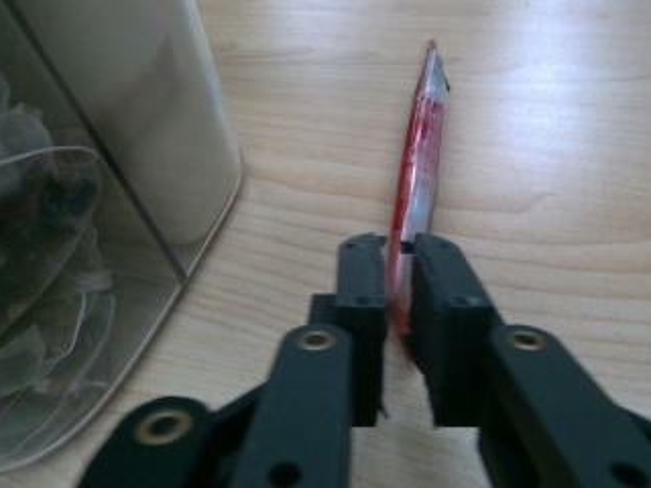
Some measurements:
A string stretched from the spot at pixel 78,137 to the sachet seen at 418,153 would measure 11cm.
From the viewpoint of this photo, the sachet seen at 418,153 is 17cm away.
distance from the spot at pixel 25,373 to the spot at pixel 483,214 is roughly 15cm
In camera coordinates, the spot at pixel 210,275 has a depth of 17cm.
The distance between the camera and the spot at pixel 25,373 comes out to 11cm.
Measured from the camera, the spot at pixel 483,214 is 16cm away.
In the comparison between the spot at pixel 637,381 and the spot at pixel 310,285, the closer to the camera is the spot at pixel 637,381.
